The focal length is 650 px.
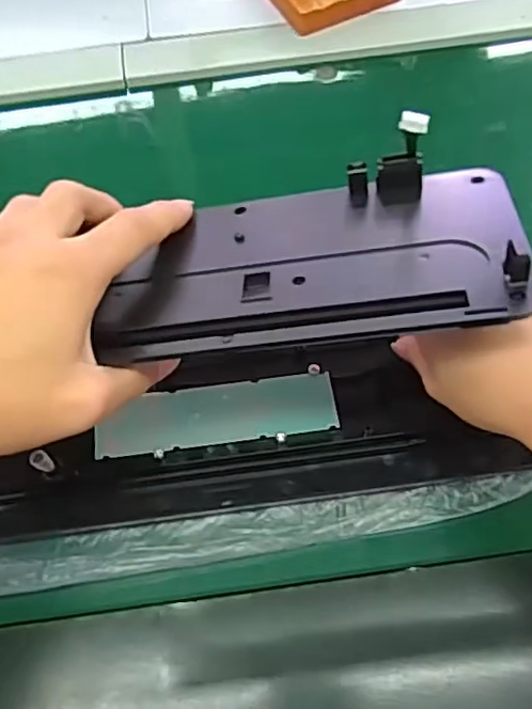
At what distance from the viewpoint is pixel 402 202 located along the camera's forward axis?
1.054 ft

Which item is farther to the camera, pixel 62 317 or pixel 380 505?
pixel 380 505

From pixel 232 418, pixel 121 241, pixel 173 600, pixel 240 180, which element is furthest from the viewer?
pixel 240 180

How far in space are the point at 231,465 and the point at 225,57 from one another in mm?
354

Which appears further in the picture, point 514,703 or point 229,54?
point 229,54

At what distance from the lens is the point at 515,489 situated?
0.356 meters

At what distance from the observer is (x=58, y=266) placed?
0.253 metres

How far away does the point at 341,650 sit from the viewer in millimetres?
313

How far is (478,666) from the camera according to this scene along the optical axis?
30.7cm

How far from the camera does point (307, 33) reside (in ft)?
1.775

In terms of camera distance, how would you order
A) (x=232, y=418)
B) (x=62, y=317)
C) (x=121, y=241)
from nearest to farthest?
1. (x=62, y=317)
2. (x=121, y=241)
3. (x=232, y=418)

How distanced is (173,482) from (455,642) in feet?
0.559

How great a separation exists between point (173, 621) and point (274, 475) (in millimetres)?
96

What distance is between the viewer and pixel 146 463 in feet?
1.198

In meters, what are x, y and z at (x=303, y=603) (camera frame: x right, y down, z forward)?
(0.019, 0.129, 0.324)

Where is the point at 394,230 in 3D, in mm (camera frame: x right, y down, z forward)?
(59, -56, 304)

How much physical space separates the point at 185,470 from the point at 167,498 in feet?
0.061

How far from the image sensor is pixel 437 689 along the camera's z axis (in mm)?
304

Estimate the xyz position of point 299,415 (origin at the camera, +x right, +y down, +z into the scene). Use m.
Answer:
(0.020, 0.037, 0.376)

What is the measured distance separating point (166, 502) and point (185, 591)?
53 millimetres

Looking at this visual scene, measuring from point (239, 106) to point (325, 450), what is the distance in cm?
39.2

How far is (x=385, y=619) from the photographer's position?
0.321 m

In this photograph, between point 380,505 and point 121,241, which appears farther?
point 380,505
